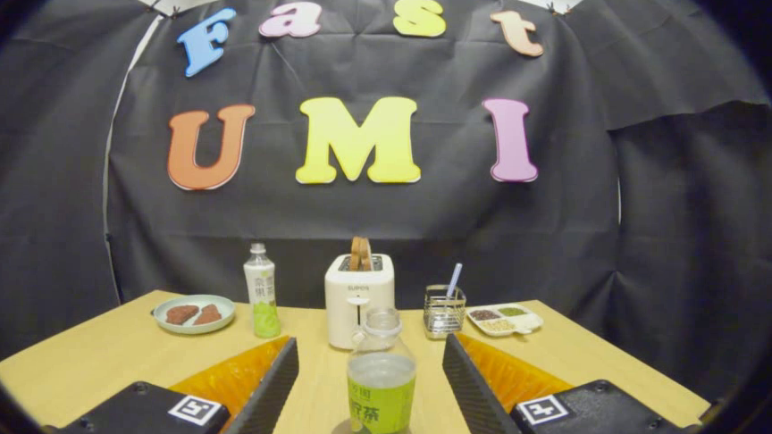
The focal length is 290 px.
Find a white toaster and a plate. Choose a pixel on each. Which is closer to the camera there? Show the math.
White toaster: at (360, 290), depth: about 46.7 cm
Plate: at (201, 299), depth: about 63.6 cm
Depths: 46.7 < 63.6
Answer: white toaster
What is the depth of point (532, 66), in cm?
73.4
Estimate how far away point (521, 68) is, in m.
0.74
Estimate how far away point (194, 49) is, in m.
0.73
